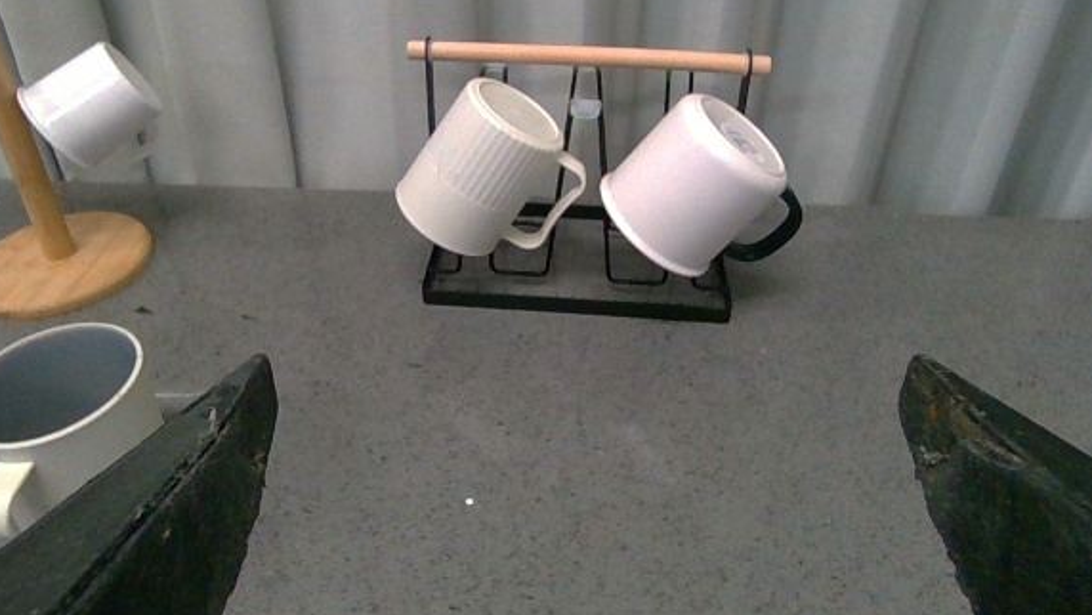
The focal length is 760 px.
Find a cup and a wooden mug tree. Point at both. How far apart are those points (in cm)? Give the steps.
Cup: at (491, 155), depth ≈ 47.6 cm
Wooden mug tree: at (62, 262), depth ≈ 59.0 cm
Offset across the image ≈ 34.7 cm
Depth offset = 59.0 - 47.6 = 11.4 cm
Distance = √(offset across the image² + depth offset²) = √(34.7² + 11.4²) = 36.5 cm
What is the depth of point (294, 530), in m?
0.397
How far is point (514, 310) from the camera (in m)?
0.554
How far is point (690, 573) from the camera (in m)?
0.376
